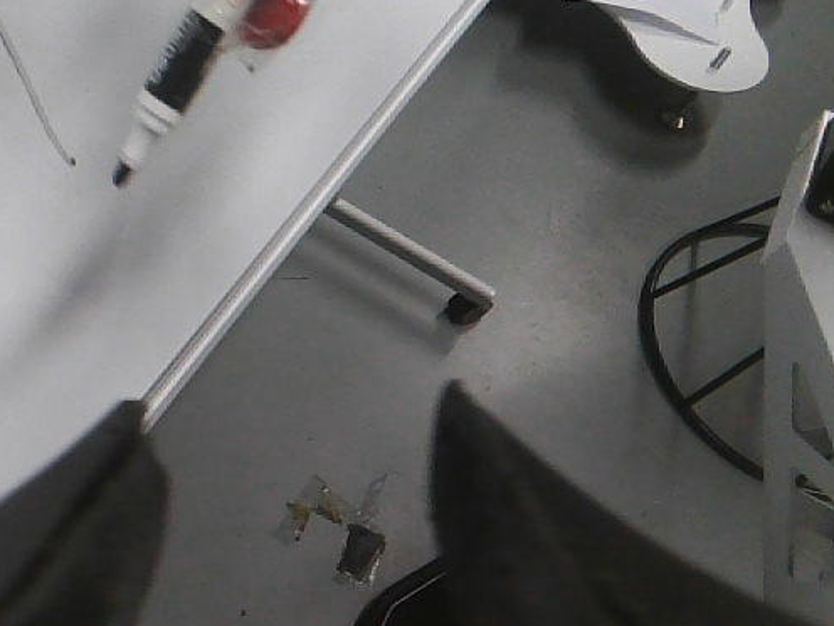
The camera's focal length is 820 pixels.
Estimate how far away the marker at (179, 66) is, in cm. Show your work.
True size ≈ 1.4 cm
Edges: (161, 55), (203, 80)
Apparent size = sqrt((203 - 161)^2 + (80 - 55)^2) = 49 px
Distance from the camera = focal length * true size / apparent size = 820 * 1.4 / 49 = 23.4 cm
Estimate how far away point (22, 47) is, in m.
0.336
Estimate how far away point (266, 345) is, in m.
1.220
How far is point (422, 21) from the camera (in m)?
0.539
